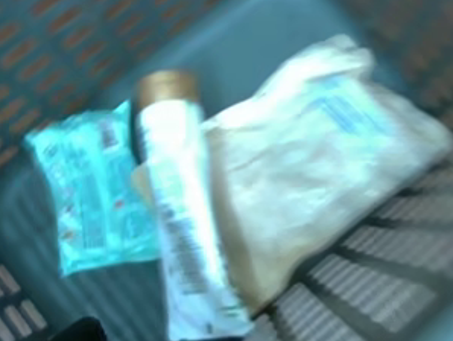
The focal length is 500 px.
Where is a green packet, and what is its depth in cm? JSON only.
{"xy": [79, 148], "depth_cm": 39.5}
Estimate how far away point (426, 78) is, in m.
0.410
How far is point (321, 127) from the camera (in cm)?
41.2
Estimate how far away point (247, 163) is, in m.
0.410
